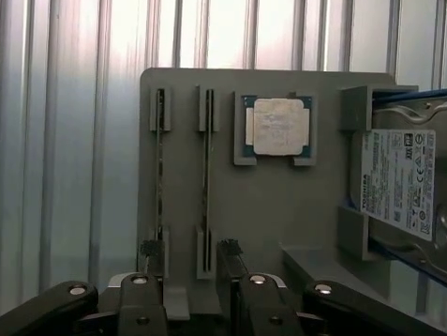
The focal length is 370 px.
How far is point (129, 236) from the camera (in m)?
0.296
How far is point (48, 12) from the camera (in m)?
0.297
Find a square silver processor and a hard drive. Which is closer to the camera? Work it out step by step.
Square silver processor: pixel (277, 127), depth ≈ 28.0 cm
Hard drive: pixel (403, 182), depth ≈ 22.5 cm
Depths: 22.5 < 28.0
Closer to the camera: hard drive
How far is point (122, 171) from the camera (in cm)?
29.6
